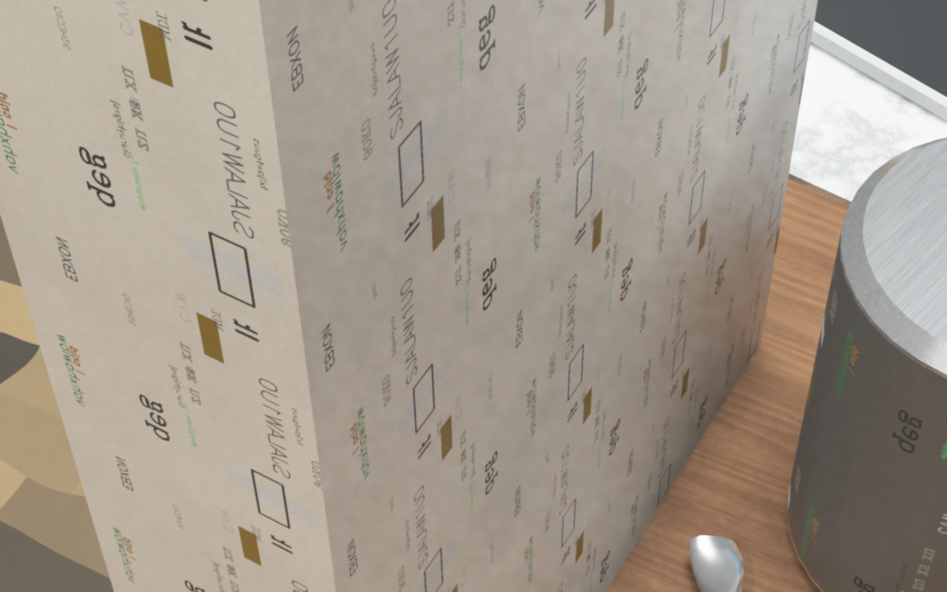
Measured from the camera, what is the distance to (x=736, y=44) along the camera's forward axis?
1.261ft

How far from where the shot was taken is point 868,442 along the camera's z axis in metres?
0.418

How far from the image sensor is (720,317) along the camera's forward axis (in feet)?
1.535

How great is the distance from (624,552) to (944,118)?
0.609 ft

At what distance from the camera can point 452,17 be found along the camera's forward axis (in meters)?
0.255

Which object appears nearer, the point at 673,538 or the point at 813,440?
the point at 813,440

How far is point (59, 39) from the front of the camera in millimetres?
234

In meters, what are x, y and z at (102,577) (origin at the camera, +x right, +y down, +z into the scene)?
(-0.249, 0.189, 1.280)

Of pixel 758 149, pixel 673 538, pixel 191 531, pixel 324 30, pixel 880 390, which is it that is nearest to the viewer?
pixel 324 30

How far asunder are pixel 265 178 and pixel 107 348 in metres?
0.066

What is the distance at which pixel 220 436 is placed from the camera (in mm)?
286

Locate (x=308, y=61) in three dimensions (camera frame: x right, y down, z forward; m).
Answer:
(-0.019, -0.027, 0.224)

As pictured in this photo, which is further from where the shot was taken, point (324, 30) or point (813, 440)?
point (813, 440)

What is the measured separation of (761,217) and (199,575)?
19.3 centimetres

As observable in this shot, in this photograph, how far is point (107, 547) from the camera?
340mm

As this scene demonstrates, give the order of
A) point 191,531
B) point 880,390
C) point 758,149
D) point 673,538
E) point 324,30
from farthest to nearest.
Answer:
point 673,538, point 758,149, point 880,390, point 191,531, point 324,30

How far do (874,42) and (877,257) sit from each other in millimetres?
204

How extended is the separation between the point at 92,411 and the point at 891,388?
17.7cm

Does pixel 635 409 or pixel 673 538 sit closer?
pixel 635 409

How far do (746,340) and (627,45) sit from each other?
19.7 centimetres

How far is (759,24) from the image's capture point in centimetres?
39.4

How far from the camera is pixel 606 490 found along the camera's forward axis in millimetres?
434

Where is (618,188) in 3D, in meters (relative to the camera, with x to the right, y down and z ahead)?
(0.027, -0.020, 0.352)
